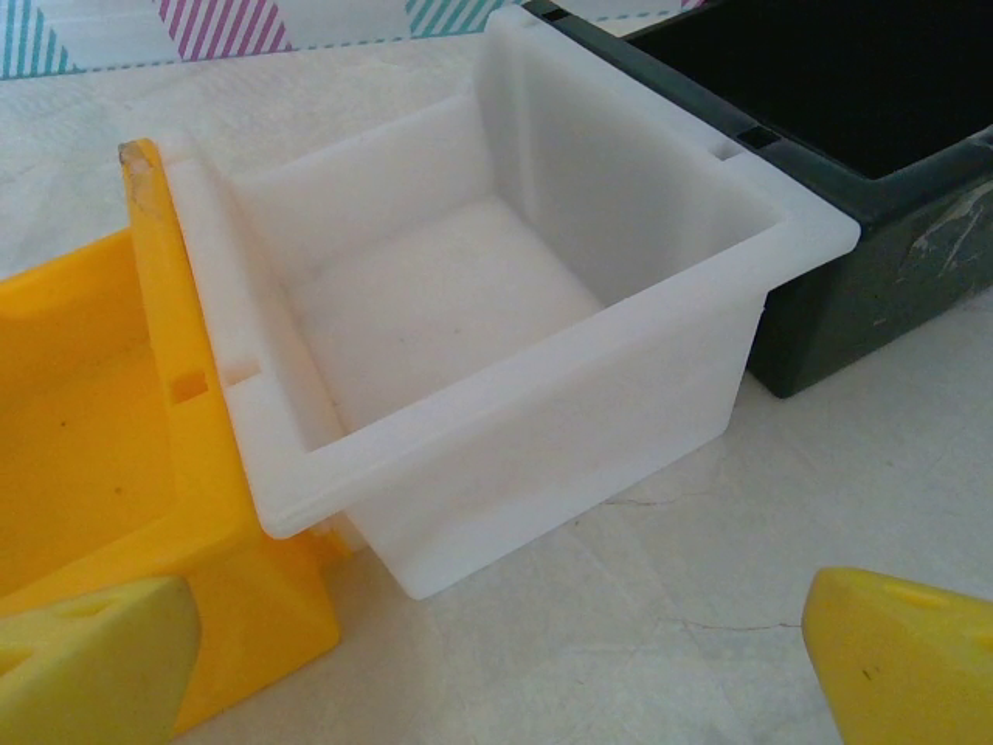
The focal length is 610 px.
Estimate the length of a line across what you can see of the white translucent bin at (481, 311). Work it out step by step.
Real size ≈ 12.2 cm
Edges: (228, 403), (774, 170)
Size in pixels = sqrt((774 - 228)^2 + (403 - 170)^2) = 594 px
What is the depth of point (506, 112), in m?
0.22
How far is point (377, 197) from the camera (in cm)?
24.0
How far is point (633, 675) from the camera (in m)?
0.14
